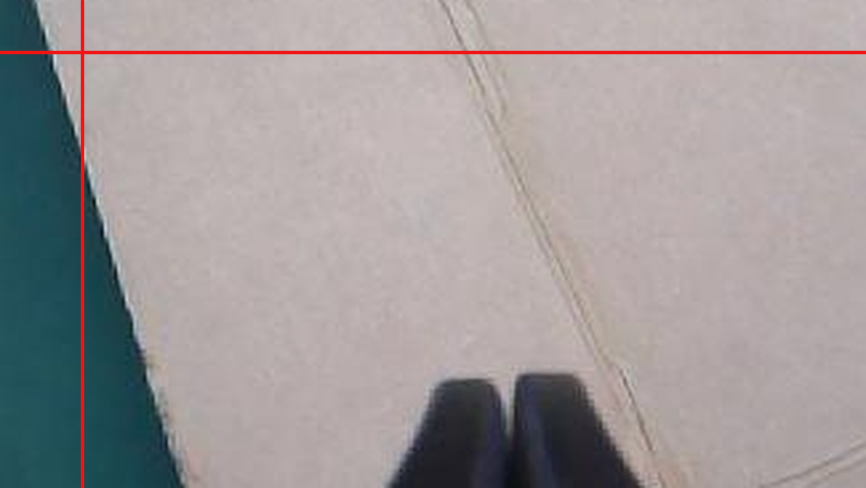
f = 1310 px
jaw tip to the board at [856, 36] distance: 24cm.
